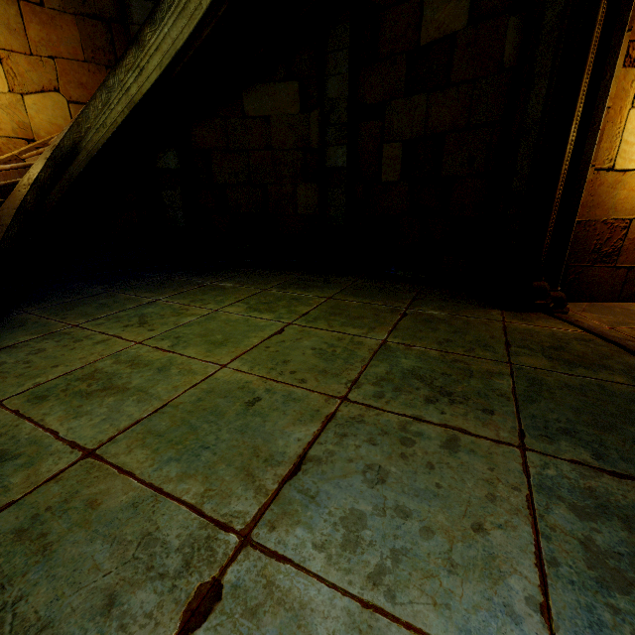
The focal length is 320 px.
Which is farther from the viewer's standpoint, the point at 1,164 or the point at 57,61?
the point at 57,61

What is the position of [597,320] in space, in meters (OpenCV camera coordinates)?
(3.43, 0.04, 3.89)

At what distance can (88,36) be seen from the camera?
5.30 m

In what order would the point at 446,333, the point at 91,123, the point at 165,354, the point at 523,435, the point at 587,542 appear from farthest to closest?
the point at 91,123, the point at 446,333, the point at 165,354, the point at 523,435, the point at 587,542

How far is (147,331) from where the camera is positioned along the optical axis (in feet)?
11.5

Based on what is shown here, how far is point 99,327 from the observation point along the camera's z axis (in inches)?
143

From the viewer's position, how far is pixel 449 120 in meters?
4.84

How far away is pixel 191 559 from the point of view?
1.29 m

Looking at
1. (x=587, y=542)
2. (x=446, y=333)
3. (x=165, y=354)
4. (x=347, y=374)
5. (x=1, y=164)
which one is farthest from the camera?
(x=1, y=164)

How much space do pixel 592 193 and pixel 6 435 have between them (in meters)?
6.27

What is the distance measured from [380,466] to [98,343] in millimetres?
3027

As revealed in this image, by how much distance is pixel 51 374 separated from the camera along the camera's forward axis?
8.75 ft

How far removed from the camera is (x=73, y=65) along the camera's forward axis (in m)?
5.30

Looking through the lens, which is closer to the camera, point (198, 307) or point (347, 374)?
point (347, 374)

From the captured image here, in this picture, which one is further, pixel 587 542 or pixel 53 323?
pixel 53 323

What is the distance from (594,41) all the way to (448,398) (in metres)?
3.95

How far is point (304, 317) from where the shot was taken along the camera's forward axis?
3885 mm

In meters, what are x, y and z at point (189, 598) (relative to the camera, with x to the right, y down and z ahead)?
(-0.47, 1.03, 1.16)

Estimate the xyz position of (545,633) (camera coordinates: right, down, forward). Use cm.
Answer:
(76, 105, 106)

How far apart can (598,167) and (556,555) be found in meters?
4.62

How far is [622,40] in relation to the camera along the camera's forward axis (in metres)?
3.25

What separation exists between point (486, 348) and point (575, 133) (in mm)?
2740

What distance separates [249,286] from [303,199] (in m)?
2.58
